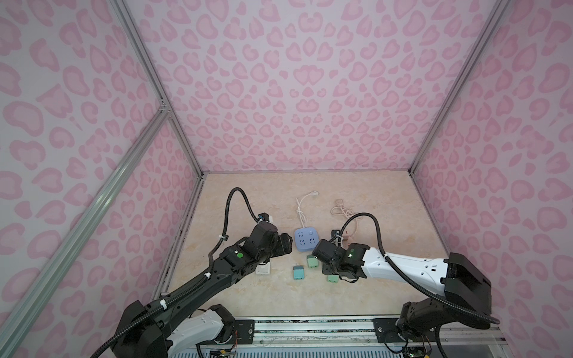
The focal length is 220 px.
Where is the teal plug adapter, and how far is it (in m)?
(299, 272), 0.862 m
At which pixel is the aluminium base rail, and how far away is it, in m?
(326, 334), 0.751 m
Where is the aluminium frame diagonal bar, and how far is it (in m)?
(68, 245), 0.532 m
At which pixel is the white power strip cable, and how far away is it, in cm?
(314, 193), 111.2 cm
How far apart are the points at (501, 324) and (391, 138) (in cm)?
82.3
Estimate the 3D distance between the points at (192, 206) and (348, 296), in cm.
83.6
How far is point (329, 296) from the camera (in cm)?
82.3
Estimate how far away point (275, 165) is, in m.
1.237
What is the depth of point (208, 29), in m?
0.770
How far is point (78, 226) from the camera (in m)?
0.564
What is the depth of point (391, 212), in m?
1.068
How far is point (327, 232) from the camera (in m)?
0.992
